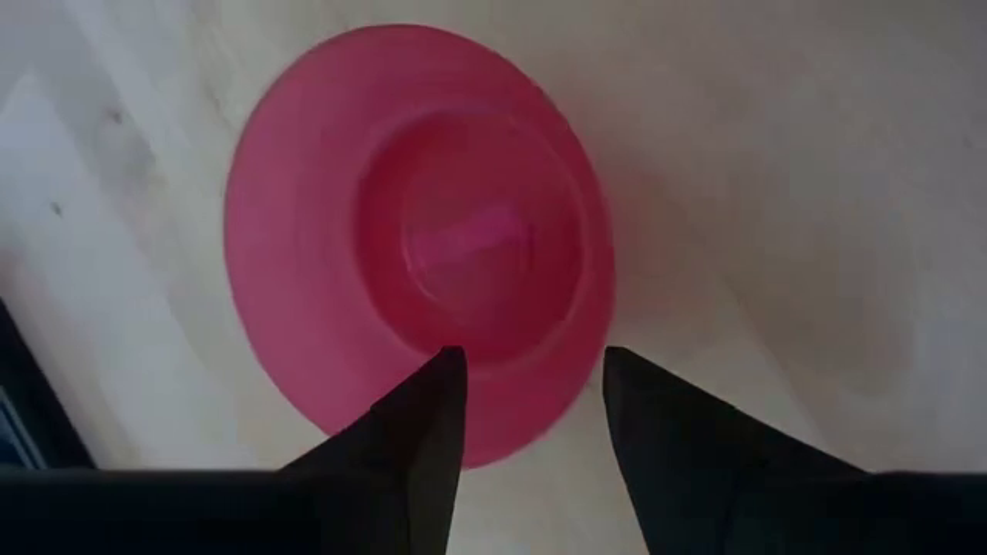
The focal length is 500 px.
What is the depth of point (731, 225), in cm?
14.1
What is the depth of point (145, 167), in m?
0.222
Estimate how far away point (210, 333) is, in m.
0.227
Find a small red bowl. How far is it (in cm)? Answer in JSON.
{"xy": [417, 232], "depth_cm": 17.6}
